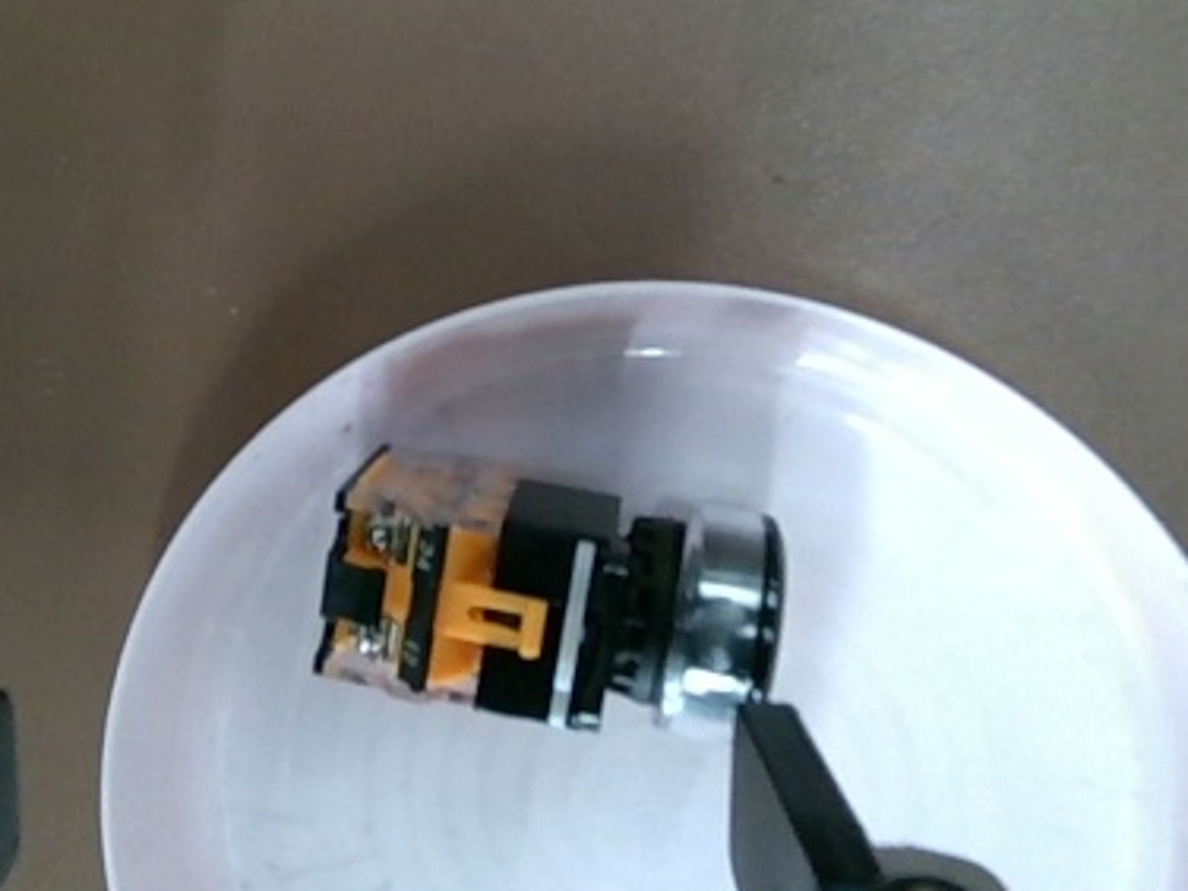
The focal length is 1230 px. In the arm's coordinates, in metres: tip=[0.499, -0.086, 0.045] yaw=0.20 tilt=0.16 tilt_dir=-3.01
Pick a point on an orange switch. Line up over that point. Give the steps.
Orange switch: pixel (541, 611)
Going straight down, the gripper lands at: (407, 684)
Offset right in the picture: about 0.019 m
Offset up in the picture: about 0.012 m
Picture right, in the arm's axes = (cos(yaw), sin(yaw)) = (cos(0.20), sin(0.20)) = (0.980, 0.199)
Picture up, in the arm's axes = (-sin(yaw), cos(yaw)) = (-0.199, 0.980)
Move = offset right * picture right + offset up * picture up = 0.019 * (0.980, 0.199) + 0.012 * (-0.199, 0.980) = (0.016, 0.016) m
Goal = tip + move = (0.499, -0.086) + (0.016, 0.016) = (0.515, -0.070) m
Length of the move = sqrt(0.016^2 + 0.016^2) = 0.023 m
Lined up before the move (within 0.02 m)? 0.023 >= 0.02, so no
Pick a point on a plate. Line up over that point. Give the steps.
Plate: pixel (1028, 851)
Going straight down, the gripper lands at: (407, 684)
Offset right in the picture: about 0.096 m
Offset up in the picture: about -0.037 m
Picture right, in the arm's axes = (cos(yaw), sin(yaw)) = (cos(0.20), sin(0.20)) = (0.980, 0.199)
Picture up, in the arm's axes = (-sin(yaw), cos(yaw)) = (-0.199, 0.980)
Move = offset right * picture right + offset up * picture up = 0.096 * (0.980, 0.199) + (-0.037) * (-0.199, 0.980) = (0.101, -0.017) m
Goal = tip + move = (0.499, -0.086) + (0.101, -0.017) = (0.600, -0.103) m
Length of the move = sqrt(0.101^2 + (-0.017)^2) = 0.102 m
Lined up before the move (within 0.02 m)? 0.102 >= 0.02, so no
